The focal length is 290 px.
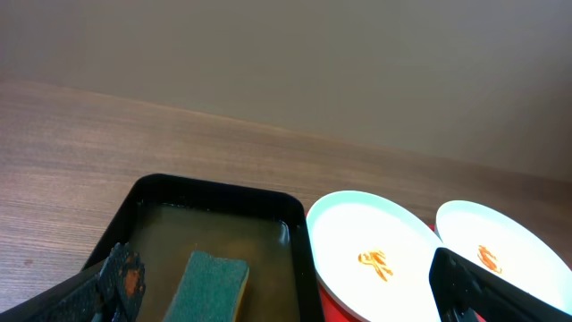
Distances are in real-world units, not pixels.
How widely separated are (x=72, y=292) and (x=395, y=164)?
2.001 feet

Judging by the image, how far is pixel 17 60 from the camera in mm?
508

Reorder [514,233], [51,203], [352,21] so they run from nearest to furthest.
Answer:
[51,203]
[514,233]
[352,21]

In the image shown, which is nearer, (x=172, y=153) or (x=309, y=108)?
(x=172, y=153)

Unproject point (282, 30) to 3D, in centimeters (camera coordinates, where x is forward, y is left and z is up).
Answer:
(53.2, 0.9, 24.1)

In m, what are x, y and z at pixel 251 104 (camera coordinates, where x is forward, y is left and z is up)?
(0.599, 0.074, 0.119)

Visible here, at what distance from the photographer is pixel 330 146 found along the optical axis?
607mm

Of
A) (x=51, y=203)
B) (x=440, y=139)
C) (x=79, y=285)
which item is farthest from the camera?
(x=440, y=139)

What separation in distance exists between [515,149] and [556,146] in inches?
4.56

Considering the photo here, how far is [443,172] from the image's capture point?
0.641 metres

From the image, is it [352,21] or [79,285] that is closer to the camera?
[79,285]

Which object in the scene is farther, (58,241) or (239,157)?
(239,157)

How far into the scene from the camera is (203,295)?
0.737 ft

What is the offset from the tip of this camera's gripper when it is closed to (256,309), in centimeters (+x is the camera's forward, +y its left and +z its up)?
(16.2, 2.7, -9.7)

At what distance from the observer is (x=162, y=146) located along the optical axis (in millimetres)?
451

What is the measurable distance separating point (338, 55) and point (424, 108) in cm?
24.0

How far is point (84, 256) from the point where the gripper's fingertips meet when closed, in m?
0.255

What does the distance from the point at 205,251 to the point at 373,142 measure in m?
0.495

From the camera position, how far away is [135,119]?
502 millimetres

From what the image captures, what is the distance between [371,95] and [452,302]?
579 millimetres

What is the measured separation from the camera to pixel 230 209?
34.7cm

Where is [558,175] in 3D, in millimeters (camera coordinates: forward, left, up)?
(806, -760, -39)

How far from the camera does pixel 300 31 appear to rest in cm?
53.5

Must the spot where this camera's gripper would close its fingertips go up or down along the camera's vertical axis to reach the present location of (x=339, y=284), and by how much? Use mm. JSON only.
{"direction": "down", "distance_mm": 91}

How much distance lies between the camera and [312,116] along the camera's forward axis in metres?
0.627

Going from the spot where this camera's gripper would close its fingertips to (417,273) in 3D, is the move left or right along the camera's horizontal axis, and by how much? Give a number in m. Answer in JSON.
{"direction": "right", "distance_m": 0.151}

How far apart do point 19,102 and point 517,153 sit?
3.505ft
